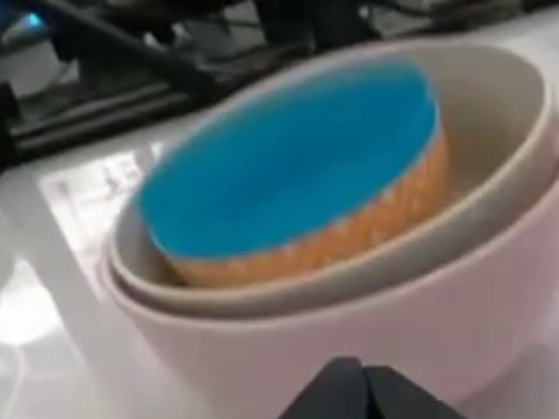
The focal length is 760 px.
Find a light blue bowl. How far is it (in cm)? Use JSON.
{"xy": [223, 200], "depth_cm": 31.5}
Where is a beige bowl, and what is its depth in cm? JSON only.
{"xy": [499, 106], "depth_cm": 31.1}
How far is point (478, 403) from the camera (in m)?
0.309
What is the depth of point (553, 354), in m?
0.323
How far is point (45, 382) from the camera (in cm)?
41.9
